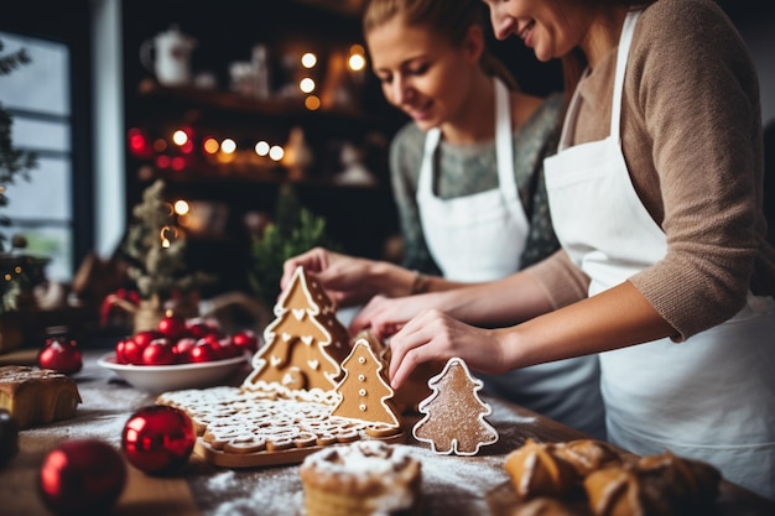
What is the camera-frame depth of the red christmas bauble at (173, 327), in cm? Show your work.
Edge pixels: (156, 329), (185, 329)
True size across the view ~ 6.4 cm
Size in the image = 185 - 156 = 29 px
Focal length ~ 620 px
Distance from the camera = focal length * true size / size in the image = 620 * 6.4 / 29 = 136.8 cm
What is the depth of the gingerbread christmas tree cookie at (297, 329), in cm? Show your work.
Edge pixels: (301, 267), (248, 387)
True size across the view ~ 25.5 cm
Size in the image = sqrt((301 - 248)**2 + (387 - 267)**2) = 131 px
Distance from the camera = focal length * true size / size in the image = 620 * 25.5 / 131 = 120.7 cm
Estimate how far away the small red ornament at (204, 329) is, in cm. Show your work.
Edge pixels: (185, 330), (217, 322)
True size across the view ~ 7.5 cm
Size in the image = sqrt((217 - 185)**2 + (330 - 322)**2) = 33 px
Distance from the camera = focal length * true size / size in the image = 620 * 7.5 / 33 = 140.9 cm
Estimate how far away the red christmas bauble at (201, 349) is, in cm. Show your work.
Edge pixels: (189, 352), (216, 352)
True size across the view ~ 5.5 cm
Size in the image = 216 - 189 = 27 px
Distance from the camera = focal length * true size / size in the image = 620 * 5.5 / 27 = 126.3 cm
